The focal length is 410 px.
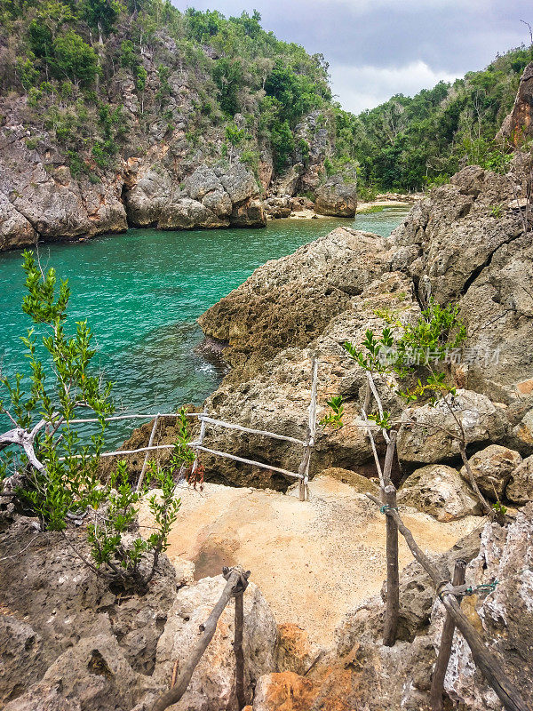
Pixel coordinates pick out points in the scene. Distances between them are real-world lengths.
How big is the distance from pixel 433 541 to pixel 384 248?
8.33m

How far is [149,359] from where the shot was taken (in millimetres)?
12781

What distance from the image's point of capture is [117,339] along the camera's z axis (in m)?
14.2

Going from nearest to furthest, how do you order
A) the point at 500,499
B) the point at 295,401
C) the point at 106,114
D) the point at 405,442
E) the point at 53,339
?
the point at 53,339 → the point at 500,499 → the point at 405,442 → the point at 295,401 → the point at 106,114

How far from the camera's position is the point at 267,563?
14.4ft

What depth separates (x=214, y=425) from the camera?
7.66 metres

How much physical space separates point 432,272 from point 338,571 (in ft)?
20.1

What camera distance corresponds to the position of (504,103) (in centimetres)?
4119

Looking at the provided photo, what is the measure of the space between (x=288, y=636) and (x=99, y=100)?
157ft

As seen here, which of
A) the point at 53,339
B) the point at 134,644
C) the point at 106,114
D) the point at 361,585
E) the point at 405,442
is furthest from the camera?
the point at 106,114

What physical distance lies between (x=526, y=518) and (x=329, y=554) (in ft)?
8.06

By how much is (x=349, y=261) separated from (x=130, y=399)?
21.7ft

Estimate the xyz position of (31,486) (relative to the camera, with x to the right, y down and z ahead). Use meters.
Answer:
(-2.07, 1.15, 3.64)

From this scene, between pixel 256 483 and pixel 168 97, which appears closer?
pixel 256 483

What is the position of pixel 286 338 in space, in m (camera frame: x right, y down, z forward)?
(0.48, -0.42, 9.93)

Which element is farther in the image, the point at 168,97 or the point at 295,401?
the point at 168,97

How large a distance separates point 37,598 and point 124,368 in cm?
984

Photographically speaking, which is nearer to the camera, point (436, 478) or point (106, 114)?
point (436, 478)

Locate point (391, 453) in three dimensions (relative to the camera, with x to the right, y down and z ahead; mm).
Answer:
(1376, 1082, 4555)

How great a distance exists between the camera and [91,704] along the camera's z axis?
2.22 m

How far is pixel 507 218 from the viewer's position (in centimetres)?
732

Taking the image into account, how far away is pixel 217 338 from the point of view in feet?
41.2

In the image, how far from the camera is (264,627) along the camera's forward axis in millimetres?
3186
